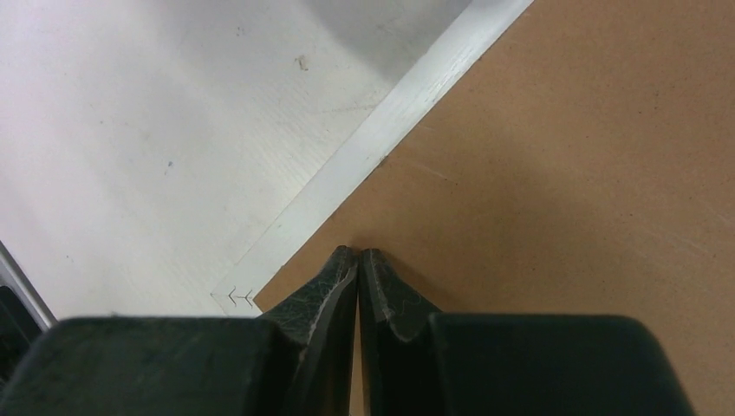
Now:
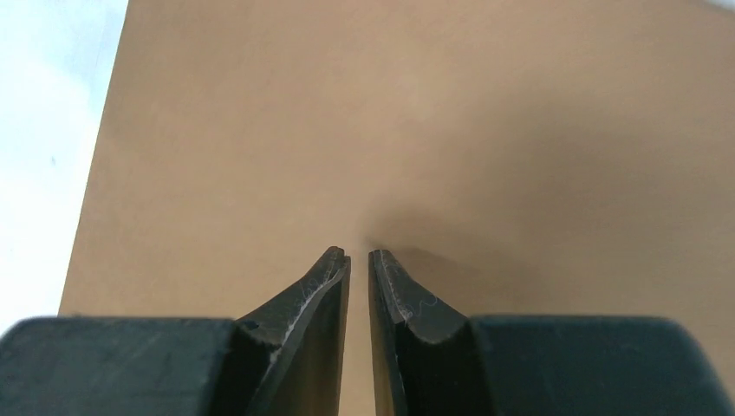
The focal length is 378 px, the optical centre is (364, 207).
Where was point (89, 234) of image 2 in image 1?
[387, 189]
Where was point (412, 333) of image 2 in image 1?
on the gripper
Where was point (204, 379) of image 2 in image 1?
on the gripper
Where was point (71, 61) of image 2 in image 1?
out of view
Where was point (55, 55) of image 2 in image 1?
out of view
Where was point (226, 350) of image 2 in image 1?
on the gripper
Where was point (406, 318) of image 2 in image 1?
on the gripper
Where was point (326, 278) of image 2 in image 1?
on the gripper
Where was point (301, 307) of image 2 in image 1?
on the gripper
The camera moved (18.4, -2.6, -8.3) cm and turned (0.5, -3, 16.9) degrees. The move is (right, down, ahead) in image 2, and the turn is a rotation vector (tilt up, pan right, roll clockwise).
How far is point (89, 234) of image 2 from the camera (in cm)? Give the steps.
Same point in image 1: (387, 189)
Lens distortion: small
Without the rotation = (387, 189) rotated by (-0.5, 3, -16.9) degrees = (401, 183)
Shift in x = 401 − 89 = 312 px
Pixels from centre = 401 − 364 = 37 px
Depth = (focal length × move right − pixels from centre × move ahead) ÷ shift = (378 × 18.4 − 37 × (-8.3)) ÷ 312 = (6955.2 − (-307.1)) ÷ 312 = 7262.3 ÷ 312 = 23.3 cm
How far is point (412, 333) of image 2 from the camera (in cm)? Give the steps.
Same point in image 1: it moves with the camera, so can't triangulate
Depth by eye ≈ 6.4 cm
